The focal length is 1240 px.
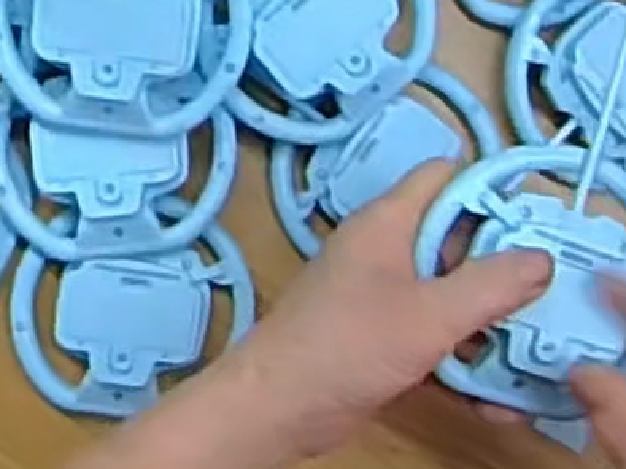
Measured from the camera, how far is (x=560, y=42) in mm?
564

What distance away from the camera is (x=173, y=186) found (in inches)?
21.87

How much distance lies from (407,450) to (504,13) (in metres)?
0.211

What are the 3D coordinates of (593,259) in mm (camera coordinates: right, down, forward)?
(103, 9, 447)

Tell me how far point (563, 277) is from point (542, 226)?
0.020m

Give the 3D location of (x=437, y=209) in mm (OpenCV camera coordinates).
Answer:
(47, -9, 460)

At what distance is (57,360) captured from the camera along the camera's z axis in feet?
1.853

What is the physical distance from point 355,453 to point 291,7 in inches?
8.35

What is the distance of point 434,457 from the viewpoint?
0.590 meters

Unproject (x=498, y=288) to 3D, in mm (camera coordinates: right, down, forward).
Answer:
(65, 19, 433)

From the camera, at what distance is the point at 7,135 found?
54.7 centimetres

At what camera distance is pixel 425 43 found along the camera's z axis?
545 mm

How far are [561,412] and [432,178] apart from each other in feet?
0.326

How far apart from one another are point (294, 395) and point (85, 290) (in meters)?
0.164

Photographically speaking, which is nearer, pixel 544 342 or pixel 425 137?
pixel 544 342

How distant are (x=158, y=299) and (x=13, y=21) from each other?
0.434 ft

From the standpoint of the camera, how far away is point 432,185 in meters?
0.461

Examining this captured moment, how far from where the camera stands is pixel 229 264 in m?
0.568

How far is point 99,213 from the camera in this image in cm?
53.4
